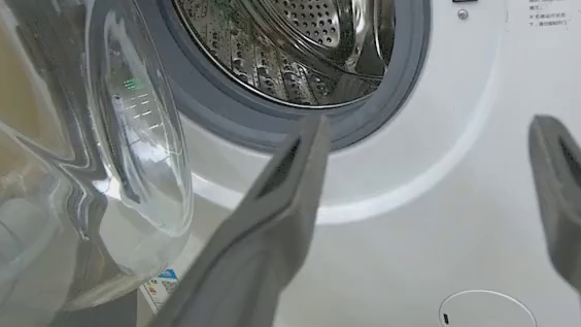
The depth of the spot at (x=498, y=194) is 0.47 metres.
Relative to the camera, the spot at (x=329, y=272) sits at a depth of 0.63 metres.
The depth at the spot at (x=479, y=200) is 0.48 metres.
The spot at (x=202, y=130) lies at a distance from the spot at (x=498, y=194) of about 0.33 metres.
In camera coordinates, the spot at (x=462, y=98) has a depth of 0.45 metres.
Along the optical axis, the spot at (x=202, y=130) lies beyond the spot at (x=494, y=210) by 0.12 metres.
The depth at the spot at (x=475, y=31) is 0.40 metres.
